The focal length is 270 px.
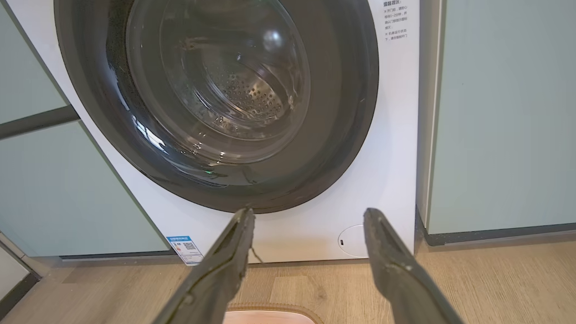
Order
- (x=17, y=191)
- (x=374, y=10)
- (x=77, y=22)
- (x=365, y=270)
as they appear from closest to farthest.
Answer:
(x=374, y=10) → (x=77, y=22) → (x=365, y=270) → (x=17, y=191)

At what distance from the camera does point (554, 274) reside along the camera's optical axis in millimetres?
508

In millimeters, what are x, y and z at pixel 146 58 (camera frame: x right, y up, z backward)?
(-229, 168, -460)

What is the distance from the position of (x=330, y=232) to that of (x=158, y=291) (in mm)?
508

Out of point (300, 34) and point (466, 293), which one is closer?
point (300, 34)

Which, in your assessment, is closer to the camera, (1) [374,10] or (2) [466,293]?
(1) [374,10]

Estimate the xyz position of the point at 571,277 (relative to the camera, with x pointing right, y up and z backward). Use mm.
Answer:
(580, -237, -493)

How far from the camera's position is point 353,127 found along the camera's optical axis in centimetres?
41.0

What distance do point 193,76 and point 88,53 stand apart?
154 millimetres

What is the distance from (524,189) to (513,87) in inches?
8.50

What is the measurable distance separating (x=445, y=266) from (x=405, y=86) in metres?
0.44

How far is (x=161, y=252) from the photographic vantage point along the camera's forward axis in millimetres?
766

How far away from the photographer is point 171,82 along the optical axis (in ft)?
1.60

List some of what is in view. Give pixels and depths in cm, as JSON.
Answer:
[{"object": "basket", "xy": [268, 319], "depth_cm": 44.6}]

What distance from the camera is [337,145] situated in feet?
1.42

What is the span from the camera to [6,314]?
83.0 cm

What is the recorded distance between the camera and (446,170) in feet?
1.60

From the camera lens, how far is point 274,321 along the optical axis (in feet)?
1.46
